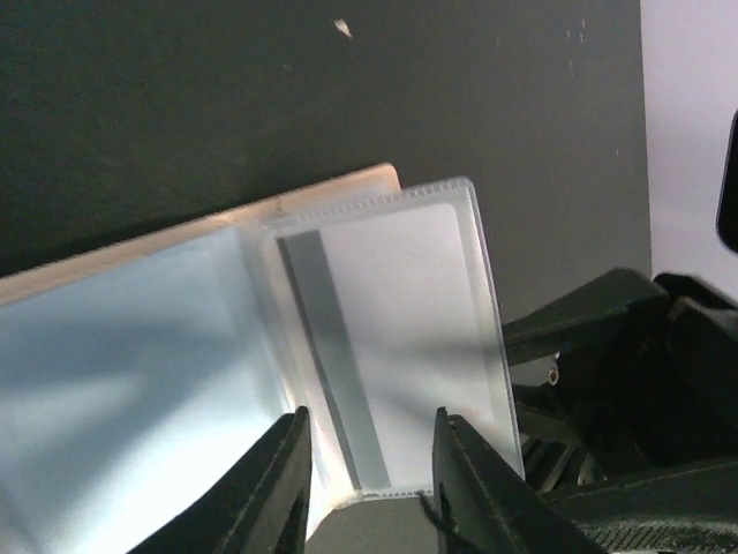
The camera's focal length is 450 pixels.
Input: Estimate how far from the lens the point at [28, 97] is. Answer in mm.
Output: 91 mm
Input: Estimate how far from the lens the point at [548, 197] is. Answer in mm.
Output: 295 mm
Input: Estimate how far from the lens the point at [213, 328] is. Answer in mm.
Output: 115 mm
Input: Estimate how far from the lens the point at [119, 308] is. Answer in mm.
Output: 99 mm
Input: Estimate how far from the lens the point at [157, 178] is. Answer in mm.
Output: 110 mm
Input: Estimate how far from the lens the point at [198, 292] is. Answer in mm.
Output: 112 mm
